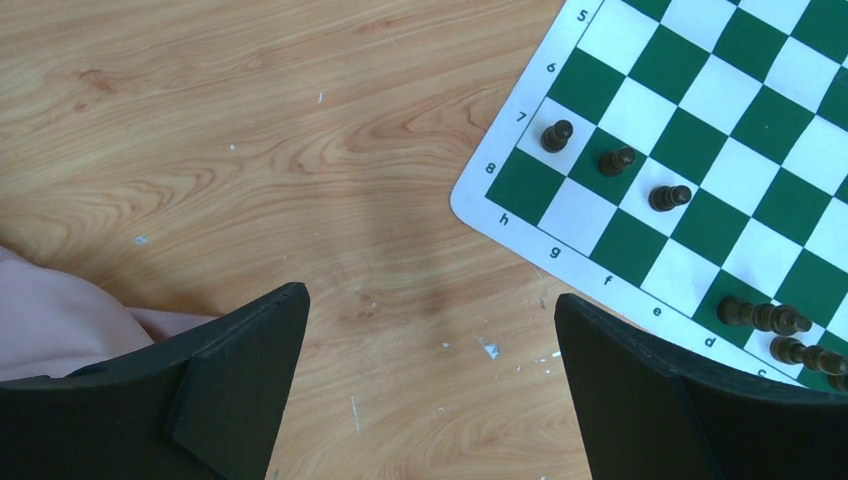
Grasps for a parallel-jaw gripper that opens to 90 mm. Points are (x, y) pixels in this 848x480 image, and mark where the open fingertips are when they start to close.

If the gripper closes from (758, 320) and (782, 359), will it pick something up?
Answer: No

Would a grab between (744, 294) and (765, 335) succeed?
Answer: Yes

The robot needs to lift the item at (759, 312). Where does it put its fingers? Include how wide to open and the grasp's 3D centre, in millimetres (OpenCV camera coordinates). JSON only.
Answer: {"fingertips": [[705, 323], [807, 306]], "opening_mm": 59, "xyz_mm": [185, 40, 243]}

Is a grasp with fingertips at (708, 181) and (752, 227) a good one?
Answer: No

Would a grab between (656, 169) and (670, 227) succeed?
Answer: Yes

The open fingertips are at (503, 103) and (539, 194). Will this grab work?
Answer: No

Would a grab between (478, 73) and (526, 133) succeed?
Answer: No

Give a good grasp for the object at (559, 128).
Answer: [[554, 166], [557, 111]]

